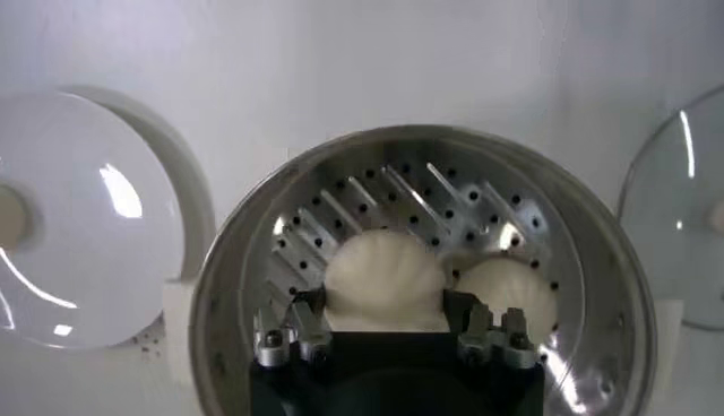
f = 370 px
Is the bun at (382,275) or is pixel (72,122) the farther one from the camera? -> Pixel (72,122)
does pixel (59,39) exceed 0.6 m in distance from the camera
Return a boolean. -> False
